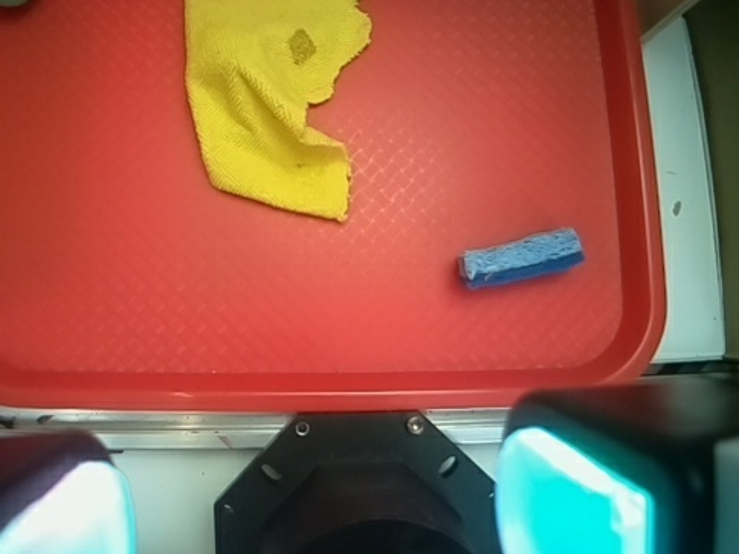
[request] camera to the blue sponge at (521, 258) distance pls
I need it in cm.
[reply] 30.7 cm, roughly.
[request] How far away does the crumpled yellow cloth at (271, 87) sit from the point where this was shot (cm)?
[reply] Roughly 29.9 cm from the viewpoint.
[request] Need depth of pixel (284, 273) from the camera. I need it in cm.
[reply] 31.0 cm, roughly.
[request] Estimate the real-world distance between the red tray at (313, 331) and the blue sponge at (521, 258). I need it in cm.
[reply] roughly 13.2 cm
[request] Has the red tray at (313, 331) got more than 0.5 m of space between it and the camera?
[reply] No
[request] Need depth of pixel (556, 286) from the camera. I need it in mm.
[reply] Its depth is about 329 mm.
